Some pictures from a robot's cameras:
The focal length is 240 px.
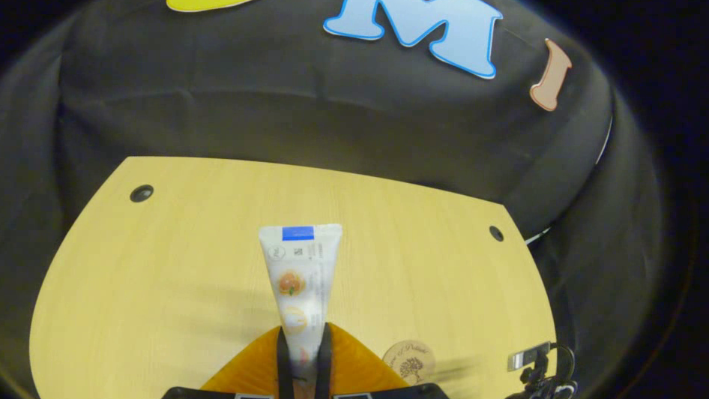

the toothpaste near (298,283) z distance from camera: 11.0 cm
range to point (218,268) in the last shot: 33.8 cm
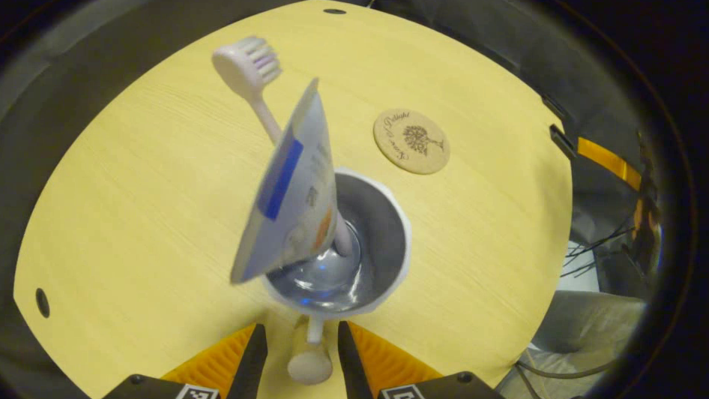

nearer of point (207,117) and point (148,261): point (148,261)
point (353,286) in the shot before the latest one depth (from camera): 39.2 cm
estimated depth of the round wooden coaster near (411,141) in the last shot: 29.0 cm
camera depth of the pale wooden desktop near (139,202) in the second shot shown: 20.1 cm
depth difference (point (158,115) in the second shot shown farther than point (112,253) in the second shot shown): 7.8 cm
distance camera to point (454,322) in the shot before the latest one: 38.6 cm
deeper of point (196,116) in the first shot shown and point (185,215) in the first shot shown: point (196,116) in the first shot shown
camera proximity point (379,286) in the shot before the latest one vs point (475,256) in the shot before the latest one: point (379,286) in the shot before the latest one
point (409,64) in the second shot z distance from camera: 36.7 cm
